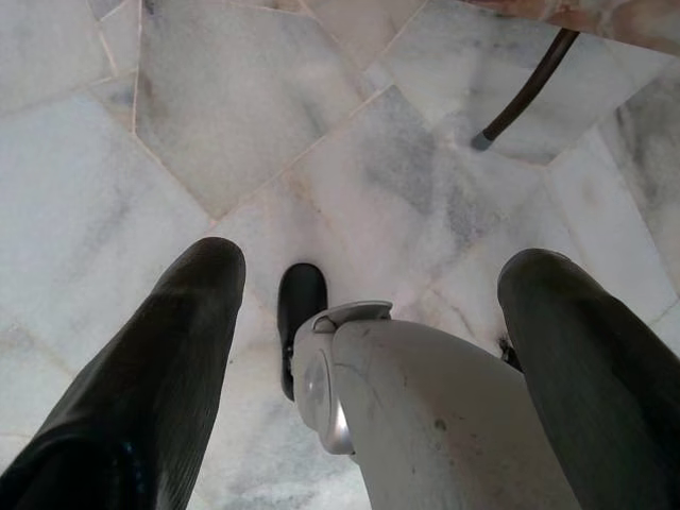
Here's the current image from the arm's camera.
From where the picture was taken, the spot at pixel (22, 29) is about 23.2 inches away.
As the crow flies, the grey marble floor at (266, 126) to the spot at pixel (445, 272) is 13.5 inches.
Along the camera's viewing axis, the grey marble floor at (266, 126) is 24.6 inches out.
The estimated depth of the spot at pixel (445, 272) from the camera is 25.9 inches.
